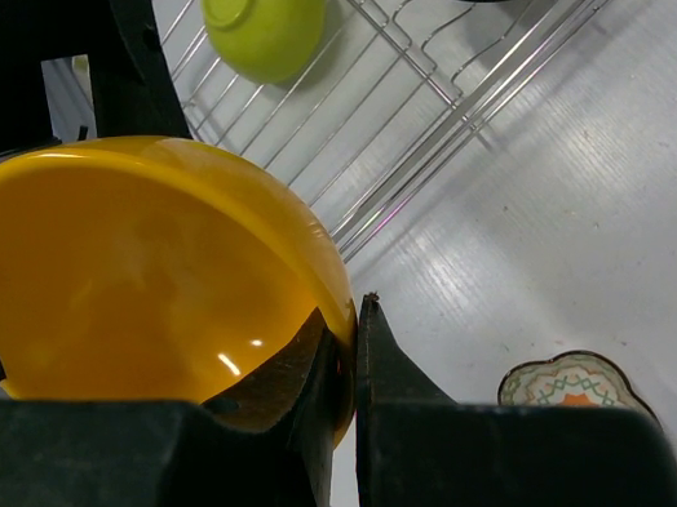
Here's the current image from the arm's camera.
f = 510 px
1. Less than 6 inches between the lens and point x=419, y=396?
yes
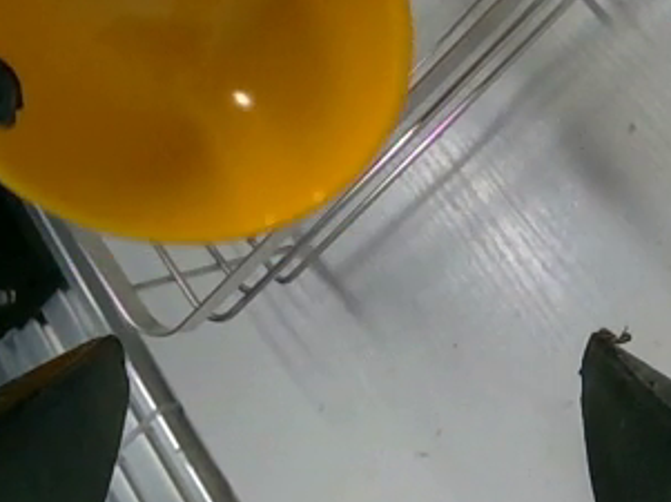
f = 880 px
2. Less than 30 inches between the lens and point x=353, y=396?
yes
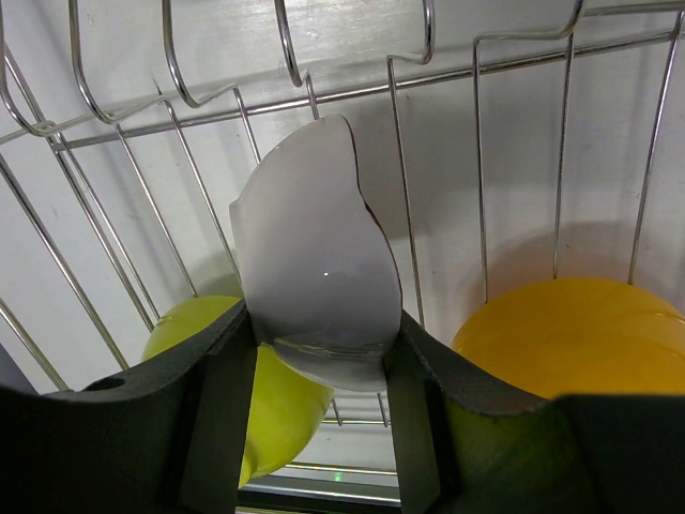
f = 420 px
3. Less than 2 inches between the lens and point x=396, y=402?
no
